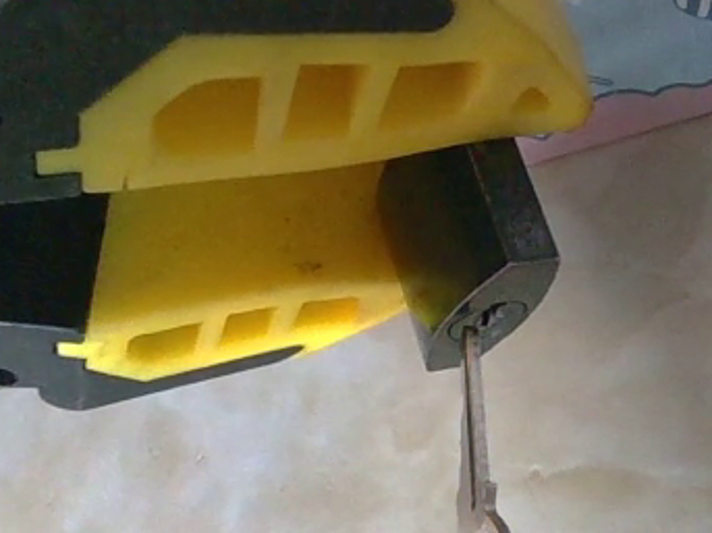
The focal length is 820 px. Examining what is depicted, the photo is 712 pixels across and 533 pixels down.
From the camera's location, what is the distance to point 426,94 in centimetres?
8.5

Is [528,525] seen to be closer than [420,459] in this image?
Yes

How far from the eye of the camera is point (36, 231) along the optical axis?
99 millimetres

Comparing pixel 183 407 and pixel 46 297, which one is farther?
pixel 183 407

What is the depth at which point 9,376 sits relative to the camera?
0.103 metres

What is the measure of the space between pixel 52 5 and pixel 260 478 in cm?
12.3

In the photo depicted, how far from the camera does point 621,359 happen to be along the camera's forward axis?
4.92 inches

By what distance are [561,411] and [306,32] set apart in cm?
8.2

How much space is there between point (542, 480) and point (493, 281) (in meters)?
0.049

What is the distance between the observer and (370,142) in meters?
0.085

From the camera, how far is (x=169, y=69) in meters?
0.068

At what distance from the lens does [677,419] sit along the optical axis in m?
0.114

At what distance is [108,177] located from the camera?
7.6 centimetres

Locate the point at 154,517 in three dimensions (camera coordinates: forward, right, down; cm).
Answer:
(18.5, -4.4, 5.6)

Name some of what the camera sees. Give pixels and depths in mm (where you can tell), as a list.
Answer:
- key (472,444)
- padlock (472,245): 92 mm

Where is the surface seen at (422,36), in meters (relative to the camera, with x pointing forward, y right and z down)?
(0.074, 0.006, -0.020)
